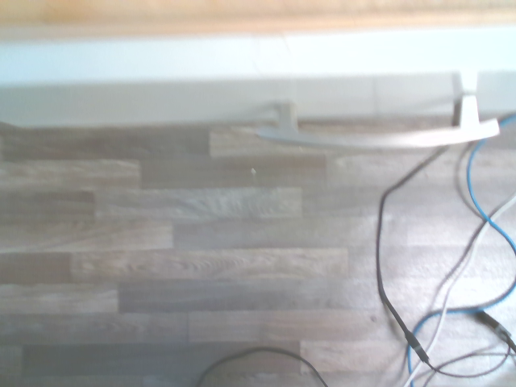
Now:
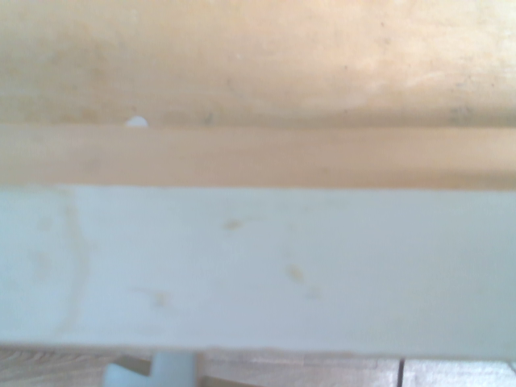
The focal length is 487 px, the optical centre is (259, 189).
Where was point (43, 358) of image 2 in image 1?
[86, 226]
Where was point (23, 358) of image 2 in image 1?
[69, 227]
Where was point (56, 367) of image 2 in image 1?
[98, 232]
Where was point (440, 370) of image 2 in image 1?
[412, 215]
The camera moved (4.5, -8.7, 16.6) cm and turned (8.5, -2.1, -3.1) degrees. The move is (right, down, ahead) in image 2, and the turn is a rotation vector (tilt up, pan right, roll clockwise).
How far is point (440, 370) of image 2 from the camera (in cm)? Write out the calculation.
Same point in image 1: (412, 215)
Lens distortion: small
Without the rotation = (412, 215) rotated by (-8.5, 2.1, 3.1) degrees = (432, 298)
Parallax in y = 298 − 370 = -72 px
Pixels from centre = 298 − 189 = 109 px
Depth = (focal length × move down − pixels from centre × move ahead) ÷ parallax = (487 × (-8.7) − 109 × 16.6) ÷ (-72) = (-4236.9 − 1809.4) ÷ (-72) = -6046.3 ÷ (-72) = 84.0 cm
